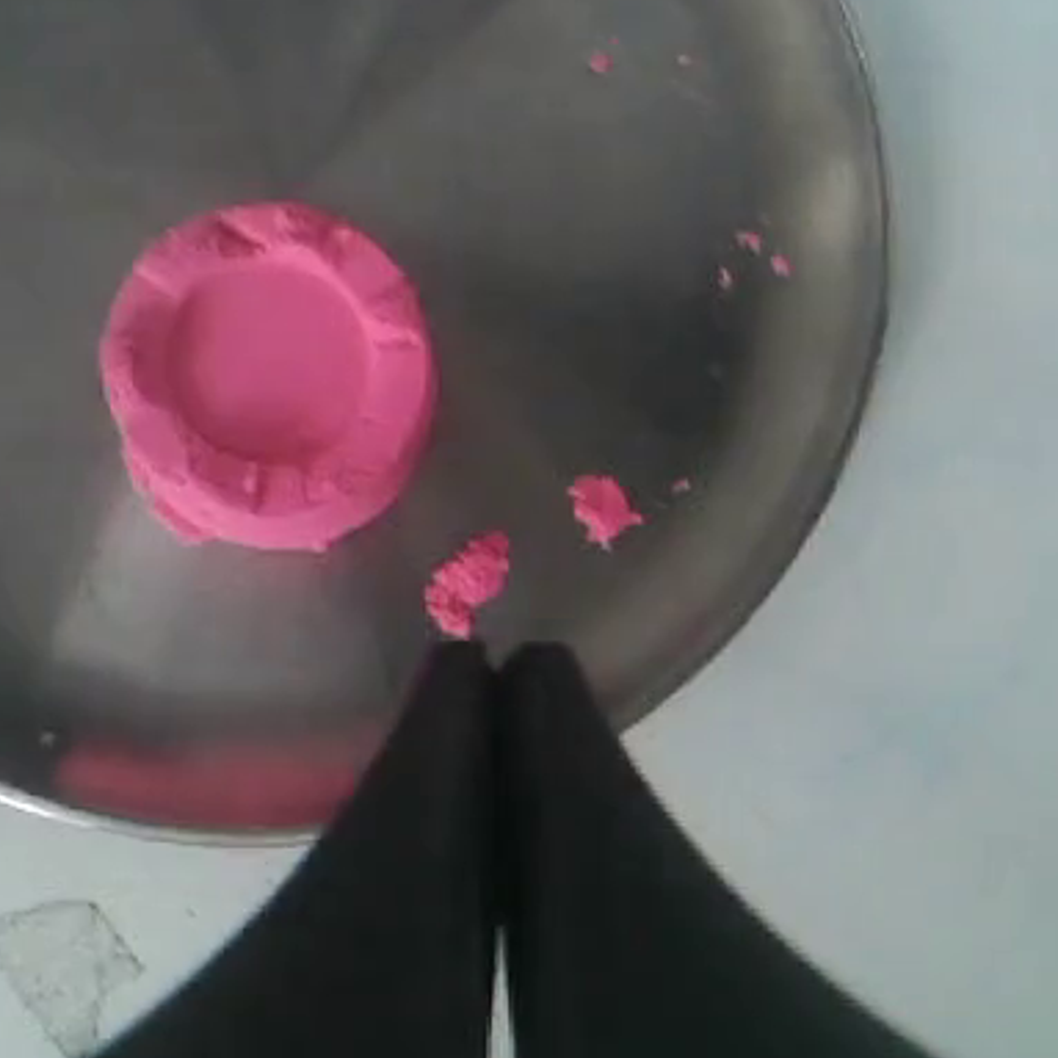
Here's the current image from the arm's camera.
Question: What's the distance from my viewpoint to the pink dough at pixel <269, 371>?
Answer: 258 millimeters

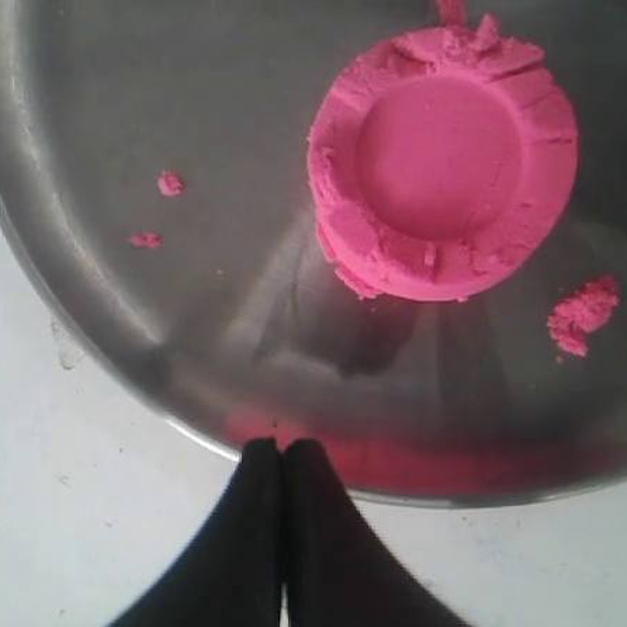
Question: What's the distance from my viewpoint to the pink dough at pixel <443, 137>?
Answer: 163 millimeters

